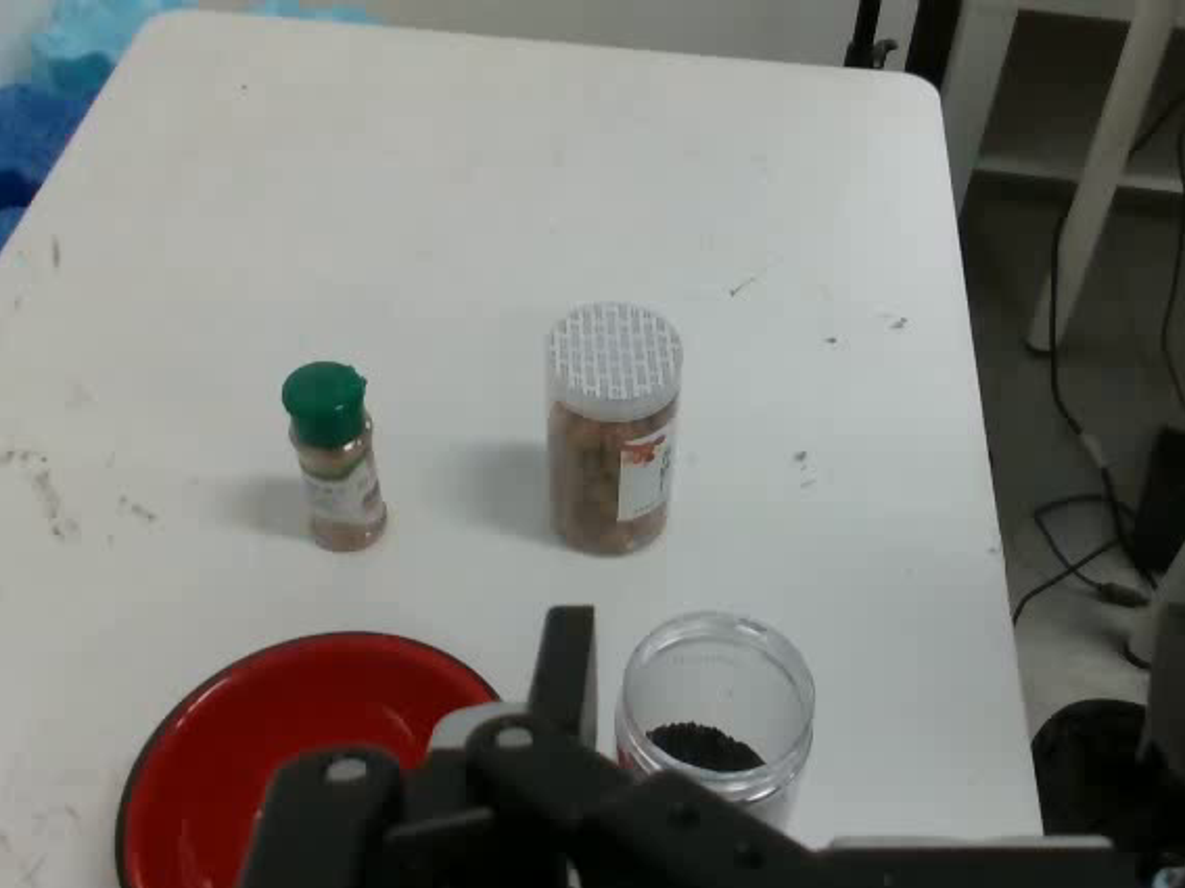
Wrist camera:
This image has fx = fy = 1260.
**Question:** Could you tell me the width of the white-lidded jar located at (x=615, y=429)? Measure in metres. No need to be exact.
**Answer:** Something like 0.06 m.

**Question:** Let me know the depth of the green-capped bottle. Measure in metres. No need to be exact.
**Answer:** It's about 0.59 m away.

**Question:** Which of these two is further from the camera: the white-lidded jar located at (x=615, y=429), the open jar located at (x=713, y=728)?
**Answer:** I think the white-lidded jar.

